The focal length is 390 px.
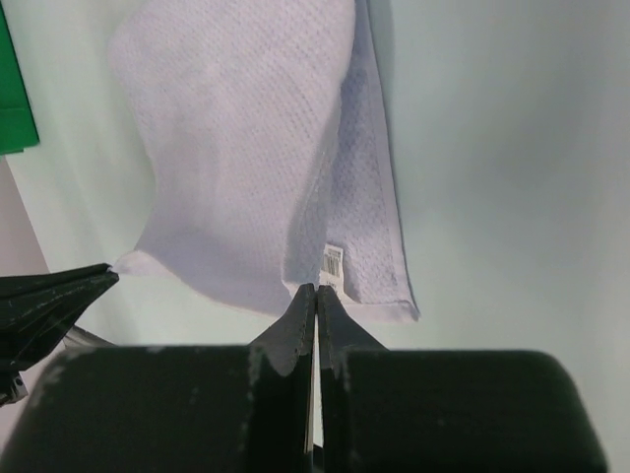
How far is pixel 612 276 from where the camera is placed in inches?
6.63

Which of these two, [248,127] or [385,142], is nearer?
[385,142]

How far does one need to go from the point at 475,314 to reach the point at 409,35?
0.492ft

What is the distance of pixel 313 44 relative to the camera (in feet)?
0.683

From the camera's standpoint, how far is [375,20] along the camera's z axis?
187 millimetres

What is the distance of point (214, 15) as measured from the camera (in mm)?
243

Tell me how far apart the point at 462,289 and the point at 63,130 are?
47.6 cm

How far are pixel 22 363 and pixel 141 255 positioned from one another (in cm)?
10.6

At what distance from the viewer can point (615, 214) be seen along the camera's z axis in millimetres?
159

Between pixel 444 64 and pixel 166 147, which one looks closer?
pixel 444 64

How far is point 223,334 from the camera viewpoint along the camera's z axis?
401 millimetres

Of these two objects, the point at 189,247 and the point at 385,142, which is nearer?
the point at 385,142

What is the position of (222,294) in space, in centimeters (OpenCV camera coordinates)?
(-7.5, 4.2, 29.8)

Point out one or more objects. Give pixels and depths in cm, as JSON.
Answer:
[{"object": "towel", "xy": [236, 148], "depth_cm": 27.1}]

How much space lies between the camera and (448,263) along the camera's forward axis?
0.214 metres

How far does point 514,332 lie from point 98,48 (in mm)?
401

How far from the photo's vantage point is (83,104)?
0.399 m

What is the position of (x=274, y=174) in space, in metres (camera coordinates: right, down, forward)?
(-0.030, -0.043, 0.257)
